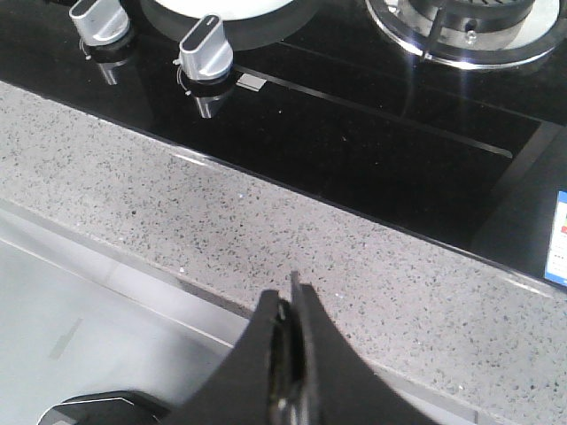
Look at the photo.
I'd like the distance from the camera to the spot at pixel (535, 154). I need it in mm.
311 mm

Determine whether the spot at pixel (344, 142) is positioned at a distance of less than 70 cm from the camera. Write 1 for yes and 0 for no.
1

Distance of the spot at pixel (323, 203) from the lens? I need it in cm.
30.2 cm

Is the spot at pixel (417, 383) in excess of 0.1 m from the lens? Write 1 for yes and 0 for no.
1

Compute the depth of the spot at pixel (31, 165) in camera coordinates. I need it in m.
0.319 m

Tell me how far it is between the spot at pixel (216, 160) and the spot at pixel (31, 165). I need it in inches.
5.3 in

